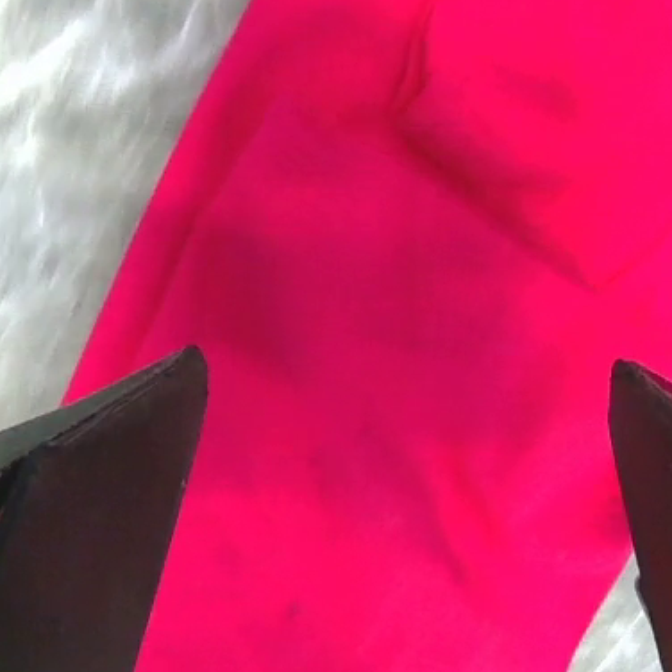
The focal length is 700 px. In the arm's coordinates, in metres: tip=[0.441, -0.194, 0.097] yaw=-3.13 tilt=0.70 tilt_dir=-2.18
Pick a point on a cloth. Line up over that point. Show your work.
Cloth: pixel (537, 109)
Going straight down, the gripper lands at: (309, 274)
Offset right in the image: about 0.074 m
Offset up in the image: about 0.047 m
Image right, in the arm's axes = (cos(yaw), sin(yaw)) = (cos(-3.13), sin(-3.13)) = (-1.000, -0.012)
Image up, in the arm's axes = (-sin(yaw), cos(yaw)) = (0.012, -1.000)
Move = offset right * image right + offset up * image up = 0.074 * (-1.000, -0.012) + 0.047 * (0.012, -1.000) = (-0.073, -0.048) m
New position = tip + move = (0.441, -0.194) + (-0.073, -0.048) = (0.368, -0.242) m
Length of the move = sqrt((-0.073)^2 + (-0.048)^2) = 0.087 m
Lined up before moving (within 0.02 m)? 0.087 >= 0.02, so no
